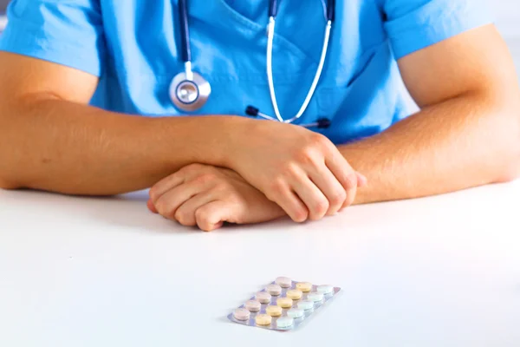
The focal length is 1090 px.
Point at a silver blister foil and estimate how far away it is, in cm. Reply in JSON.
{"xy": [285, 310], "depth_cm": 83.2}
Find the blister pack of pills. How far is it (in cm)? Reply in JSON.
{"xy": [283, 304], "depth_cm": 83.5}
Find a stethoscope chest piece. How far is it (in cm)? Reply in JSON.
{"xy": [190, 91], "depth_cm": 124.5}
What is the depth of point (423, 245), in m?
0.961
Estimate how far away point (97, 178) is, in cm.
111.5
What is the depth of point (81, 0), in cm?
120.0
